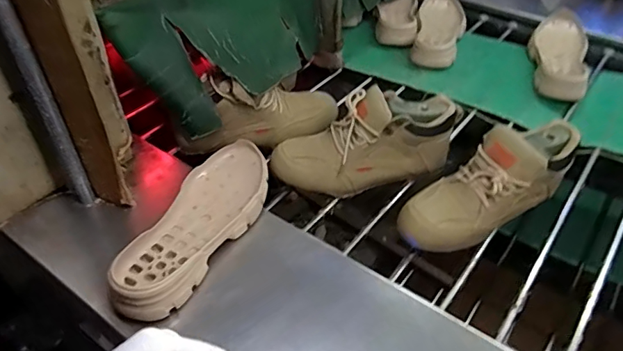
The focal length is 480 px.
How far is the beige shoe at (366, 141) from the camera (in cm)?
71.5
